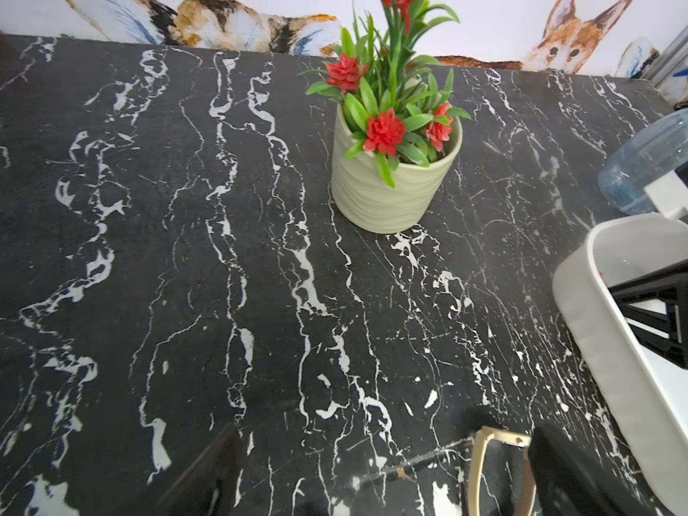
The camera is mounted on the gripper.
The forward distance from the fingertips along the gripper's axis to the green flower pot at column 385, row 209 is nineteen centimetres.
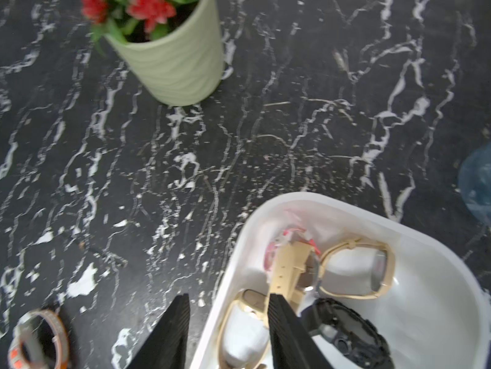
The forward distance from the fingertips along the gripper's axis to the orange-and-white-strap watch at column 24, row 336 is six centimetres.
